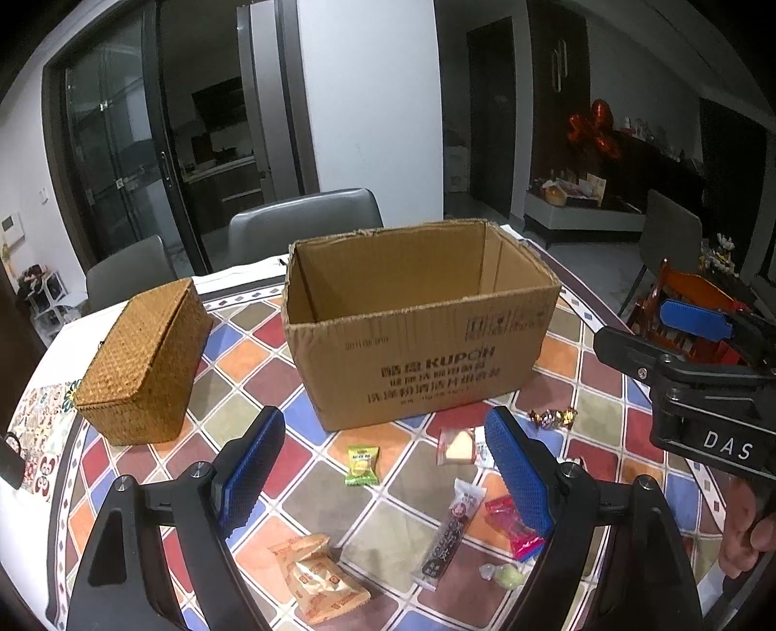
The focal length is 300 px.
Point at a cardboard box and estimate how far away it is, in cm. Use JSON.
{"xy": [417, 359], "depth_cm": 24.0}
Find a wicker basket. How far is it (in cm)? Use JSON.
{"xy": [141, 359], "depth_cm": 26.9}
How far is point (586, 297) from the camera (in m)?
0.437
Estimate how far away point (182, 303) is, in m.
0.364
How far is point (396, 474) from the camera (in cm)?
25.9
